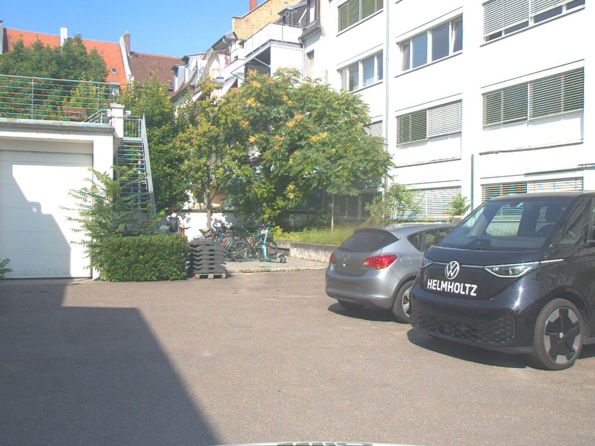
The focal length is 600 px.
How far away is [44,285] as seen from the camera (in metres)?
13.6

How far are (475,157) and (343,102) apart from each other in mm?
6266

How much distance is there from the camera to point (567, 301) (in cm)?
644

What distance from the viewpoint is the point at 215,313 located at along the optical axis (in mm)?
9884

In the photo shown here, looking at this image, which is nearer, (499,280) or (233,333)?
(499,280)

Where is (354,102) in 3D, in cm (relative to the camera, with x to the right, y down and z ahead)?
(239, -477, 2502)

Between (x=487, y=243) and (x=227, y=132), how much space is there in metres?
20.1

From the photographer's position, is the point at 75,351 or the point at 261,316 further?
the point at 261,316

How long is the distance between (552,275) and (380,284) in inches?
122

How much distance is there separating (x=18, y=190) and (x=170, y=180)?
11495mm

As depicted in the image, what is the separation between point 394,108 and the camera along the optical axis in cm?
2618

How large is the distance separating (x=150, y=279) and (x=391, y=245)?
25.4 feet

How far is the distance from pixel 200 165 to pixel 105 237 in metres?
7.64

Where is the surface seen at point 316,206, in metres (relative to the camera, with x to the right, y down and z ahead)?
(0.84, -0.71, 26.61)

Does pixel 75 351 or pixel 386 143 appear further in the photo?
pixel 386 143

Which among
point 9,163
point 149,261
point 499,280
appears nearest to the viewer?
point 499,280

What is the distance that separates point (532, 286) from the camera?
20.7 feet

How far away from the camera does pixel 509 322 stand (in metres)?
6.30

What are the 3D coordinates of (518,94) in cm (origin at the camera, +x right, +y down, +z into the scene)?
(820, -456, 2235)

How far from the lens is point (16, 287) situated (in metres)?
13.2

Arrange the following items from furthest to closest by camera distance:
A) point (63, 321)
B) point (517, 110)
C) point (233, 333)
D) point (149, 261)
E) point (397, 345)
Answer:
point (517, 110) > point (149, 261) > point (63, 321) > point (233, 333) > point (397, 345)

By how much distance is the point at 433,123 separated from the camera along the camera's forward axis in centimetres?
2395

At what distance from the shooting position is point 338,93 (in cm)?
2616
